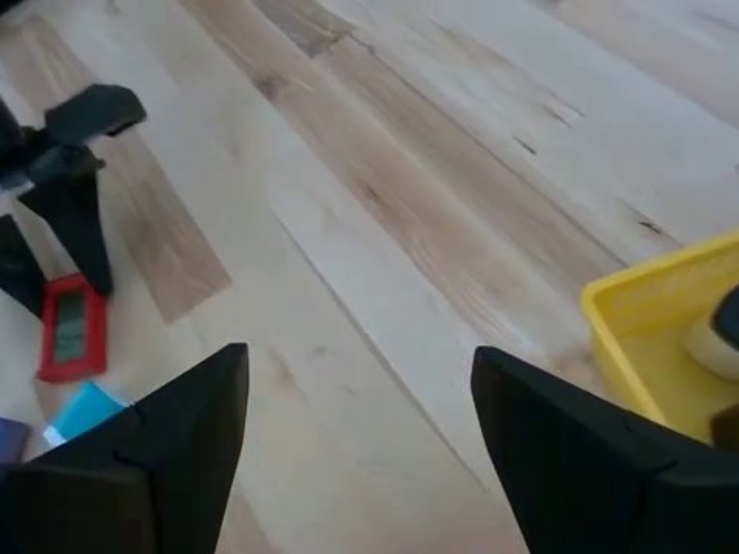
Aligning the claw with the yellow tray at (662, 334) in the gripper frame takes 14.6 cm to the right and 4.6 cm down.
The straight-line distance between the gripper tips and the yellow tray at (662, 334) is 18.7 cm.
